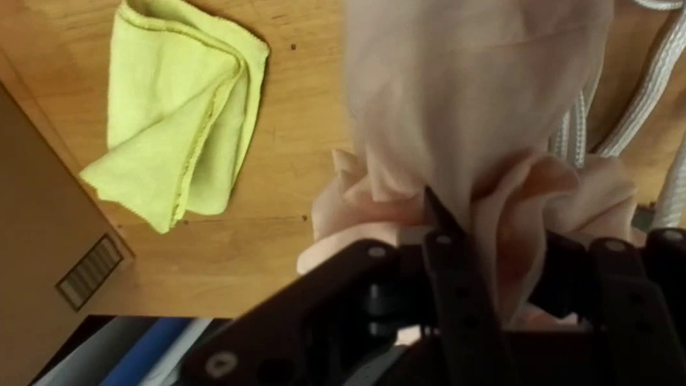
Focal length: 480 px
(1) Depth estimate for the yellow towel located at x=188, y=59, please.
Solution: 0.361 m
